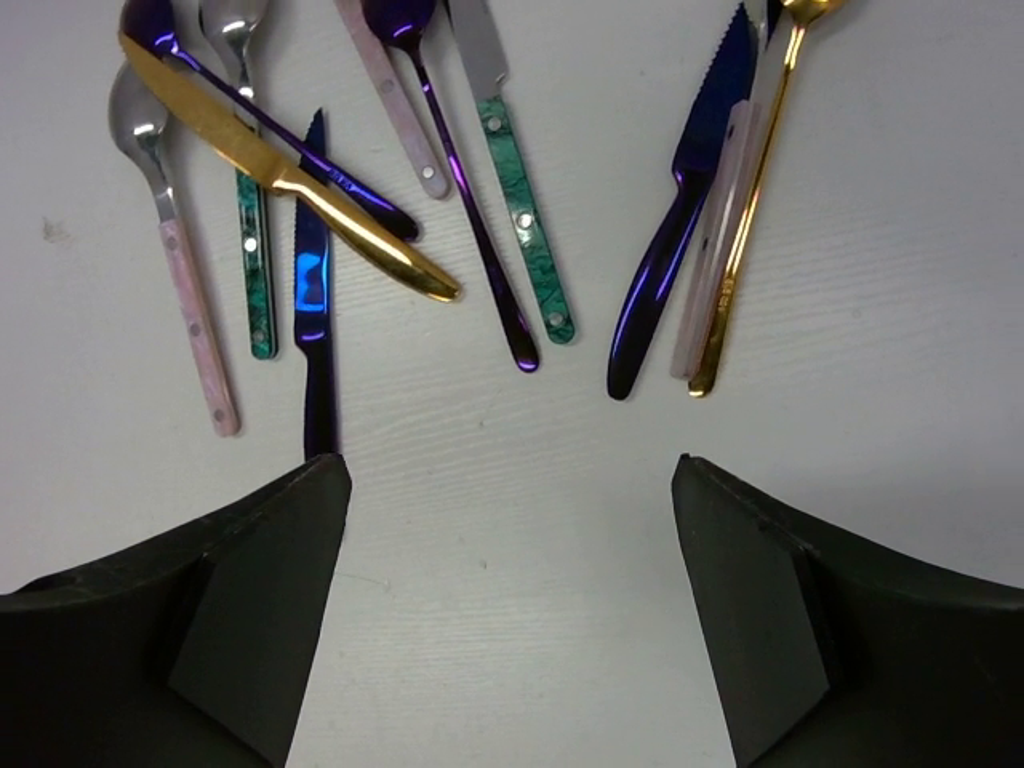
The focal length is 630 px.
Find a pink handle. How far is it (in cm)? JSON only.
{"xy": [172, 232], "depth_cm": 31.9}
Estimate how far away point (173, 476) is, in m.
0.343
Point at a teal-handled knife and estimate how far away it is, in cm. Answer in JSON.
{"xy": [482, 55], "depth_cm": 28.3}
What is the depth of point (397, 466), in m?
0.311
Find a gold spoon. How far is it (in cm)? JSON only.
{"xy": [709, 368], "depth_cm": 27.0}
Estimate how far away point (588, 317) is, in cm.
28.3
